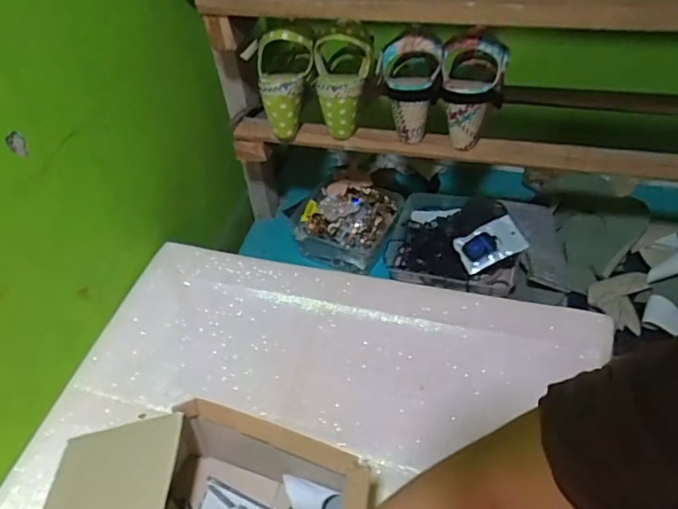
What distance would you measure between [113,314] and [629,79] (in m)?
0.84

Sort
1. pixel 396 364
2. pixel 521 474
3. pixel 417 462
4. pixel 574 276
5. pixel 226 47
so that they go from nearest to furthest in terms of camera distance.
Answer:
pixel 521 474, pixel 417 462, pixel 396 364, pixel 226 47, pixel 574 276

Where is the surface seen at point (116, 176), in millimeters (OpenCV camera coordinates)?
(-293, -103, 709)

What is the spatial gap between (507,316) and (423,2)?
38.4 centimetres

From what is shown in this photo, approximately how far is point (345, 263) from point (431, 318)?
259mm

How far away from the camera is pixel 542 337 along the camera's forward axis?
2.112 ft

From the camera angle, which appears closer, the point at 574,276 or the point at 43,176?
the point at 43,176

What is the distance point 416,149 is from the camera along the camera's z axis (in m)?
0.75

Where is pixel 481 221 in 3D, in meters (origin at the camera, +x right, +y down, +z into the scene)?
(0.229, -0.053, 0.871)

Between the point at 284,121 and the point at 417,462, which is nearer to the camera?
the point at 417,462

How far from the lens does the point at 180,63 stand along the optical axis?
0.83m

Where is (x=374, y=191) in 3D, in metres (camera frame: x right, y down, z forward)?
(0.062, -0.111, 0.946)

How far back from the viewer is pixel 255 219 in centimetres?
101.6

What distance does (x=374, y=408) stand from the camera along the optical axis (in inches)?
24.30

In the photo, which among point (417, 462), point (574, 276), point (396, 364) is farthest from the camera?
point (574, 276)

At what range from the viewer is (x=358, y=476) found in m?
0.45

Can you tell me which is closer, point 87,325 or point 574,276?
point 87,325

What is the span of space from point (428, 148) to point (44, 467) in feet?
1.96

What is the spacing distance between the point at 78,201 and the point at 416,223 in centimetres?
52.4

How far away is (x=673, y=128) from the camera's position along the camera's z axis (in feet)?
2.65

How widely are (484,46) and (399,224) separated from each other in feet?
1.13

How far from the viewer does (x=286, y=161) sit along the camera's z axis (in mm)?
1076

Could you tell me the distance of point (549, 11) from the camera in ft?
1.88
